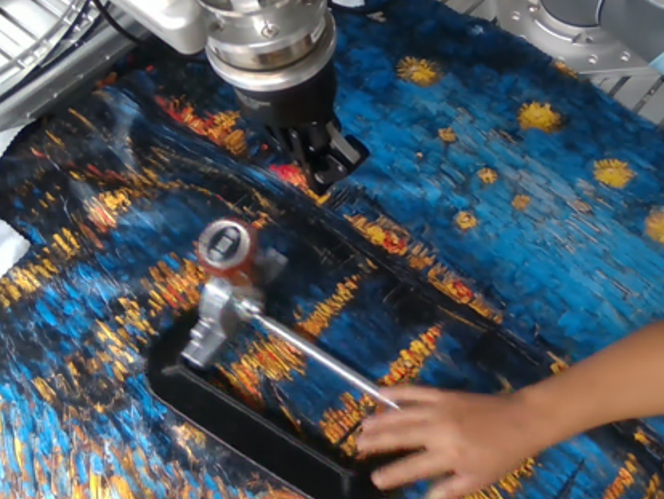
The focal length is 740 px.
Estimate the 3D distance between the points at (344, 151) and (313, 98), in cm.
5.2
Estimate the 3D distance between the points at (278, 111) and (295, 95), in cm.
1.9
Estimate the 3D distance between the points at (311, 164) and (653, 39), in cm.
48.7
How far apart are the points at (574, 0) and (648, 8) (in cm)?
12.9
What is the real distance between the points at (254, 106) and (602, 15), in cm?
55.8
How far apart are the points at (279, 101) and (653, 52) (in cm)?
54.7
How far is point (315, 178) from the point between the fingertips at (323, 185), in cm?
2.7
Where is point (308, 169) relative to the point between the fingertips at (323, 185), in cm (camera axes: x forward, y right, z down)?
-4.6, -0.5, -1.0
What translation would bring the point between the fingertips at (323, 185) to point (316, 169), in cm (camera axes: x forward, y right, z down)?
-4.7, 0.1, -0.9
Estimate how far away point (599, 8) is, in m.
0.92
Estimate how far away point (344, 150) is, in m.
0.56
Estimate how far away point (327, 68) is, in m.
0.52
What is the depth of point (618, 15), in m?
0.90
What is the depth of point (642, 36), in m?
0.89
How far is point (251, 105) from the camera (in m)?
0.52
